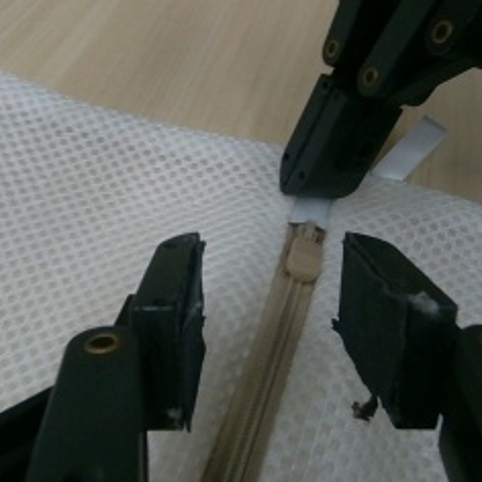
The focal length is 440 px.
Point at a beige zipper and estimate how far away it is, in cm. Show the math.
Location: (244, 434)
Opposite edges: (252, 349), (290, 362)
Apparent size = √((290 − 252)² + (362 − 349)²) = 40 px
Real size ≈ 1.2 cm
Distance from the camera = focal length × real size ÷ apparent size = 440 × 1.2 ÷ 40 = 13.2 cm
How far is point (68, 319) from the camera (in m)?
0.129
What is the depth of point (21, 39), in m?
0.193
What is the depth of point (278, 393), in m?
0.126
